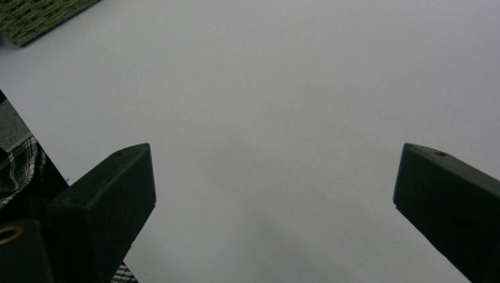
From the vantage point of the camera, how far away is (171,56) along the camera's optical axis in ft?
0.94

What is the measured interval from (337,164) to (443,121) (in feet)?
0.29

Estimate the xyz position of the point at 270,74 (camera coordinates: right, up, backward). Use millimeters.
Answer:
(20, 63, -253)

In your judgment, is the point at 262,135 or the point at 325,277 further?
the point at 262,135

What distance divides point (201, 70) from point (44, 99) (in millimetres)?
174

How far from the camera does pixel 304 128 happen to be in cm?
21.9

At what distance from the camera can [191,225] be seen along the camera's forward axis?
7.59 inches

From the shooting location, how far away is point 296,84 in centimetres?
24.3

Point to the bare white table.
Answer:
(284, 88)

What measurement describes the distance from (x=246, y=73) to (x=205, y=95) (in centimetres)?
4.5

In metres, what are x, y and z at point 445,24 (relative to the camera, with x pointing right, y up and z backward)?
(0.184, 0.111, -0.253)

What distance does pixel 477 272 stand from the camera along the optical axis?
0.07 metres

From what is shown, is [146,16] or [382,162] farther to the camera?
[146,16]

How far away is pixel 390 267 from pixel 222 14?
11.53 inches

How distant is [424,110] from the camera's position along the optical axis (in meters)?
0.21

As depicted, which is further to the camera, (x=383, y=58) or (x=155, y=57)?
(x=155, y=57)

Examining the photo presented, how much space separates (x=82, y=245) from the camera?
0.196 feet

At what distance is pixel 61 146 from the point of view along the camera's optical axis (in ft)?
0.81
